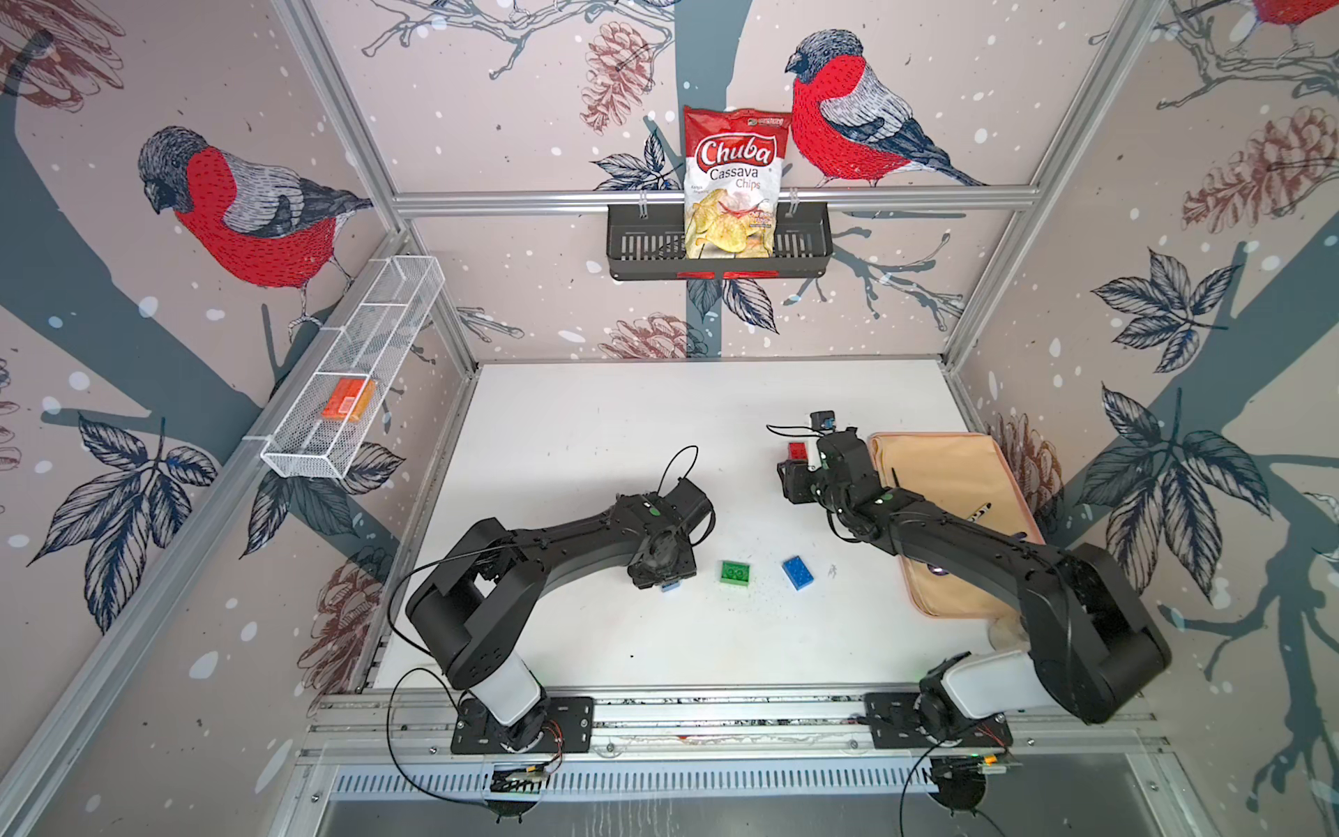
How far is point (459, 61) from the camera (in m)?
0.80
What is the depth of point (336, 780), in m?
0.71
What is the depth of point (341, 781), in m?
0.71
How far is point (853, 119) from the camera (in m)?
0.88
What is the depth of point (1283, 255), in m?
0.58
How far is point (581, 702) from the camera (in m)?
0.76
